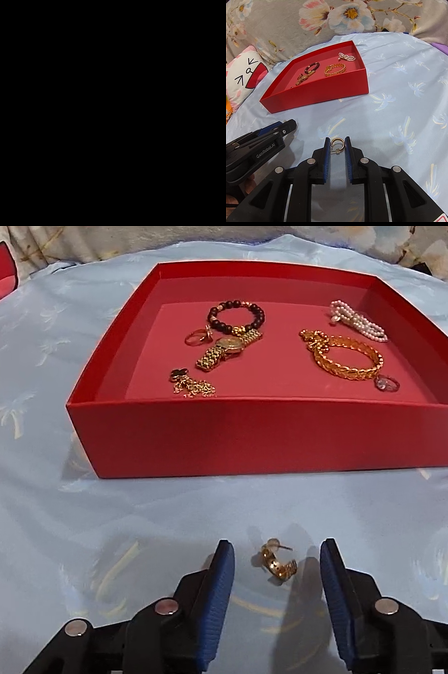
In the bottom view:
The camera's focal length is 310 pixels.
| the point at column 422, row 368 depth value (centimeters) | 22 |
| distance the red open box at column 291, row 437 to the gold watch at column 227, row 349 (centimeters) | 12 |
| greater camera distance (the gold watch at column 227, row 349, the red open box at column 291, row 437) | gold watch |
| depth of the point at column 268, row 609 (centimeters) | 11 |
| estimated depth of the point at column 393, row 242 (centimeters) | 40 |
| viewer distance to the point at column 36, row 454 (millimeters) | 170 |
